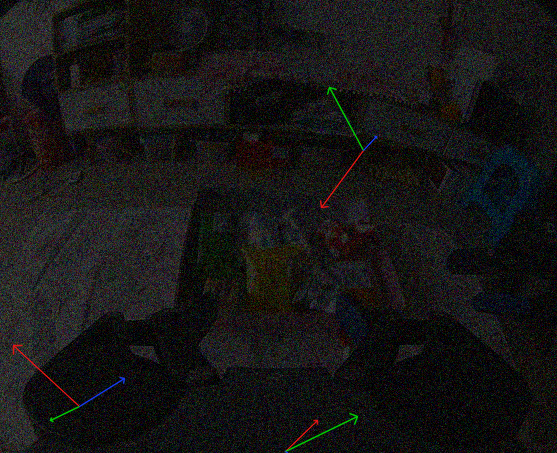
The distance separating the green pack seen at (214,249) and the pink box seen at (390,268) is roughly 8.0 in.
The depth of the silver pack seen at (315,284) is 9.9 in.
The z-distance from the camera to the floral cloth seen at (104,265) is 10.8 in.
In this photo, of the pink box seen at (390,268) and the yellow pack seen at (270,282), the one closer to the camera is the yellow pack.
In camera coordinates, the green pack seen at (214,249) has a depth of 10.5 in.
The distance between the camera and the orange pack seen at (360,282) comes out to 10.7 in.
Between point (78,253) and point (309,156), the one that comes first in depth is point (78,253).
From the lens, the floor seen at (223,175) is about 38.1 in away.
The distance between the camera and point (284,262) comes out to 9.9 in.
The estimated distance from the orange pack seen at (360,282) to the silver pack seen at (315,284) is 2.2 in.
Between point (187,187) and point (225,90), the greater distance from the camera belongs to point (187,187).
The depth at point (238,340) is 9.6 in.
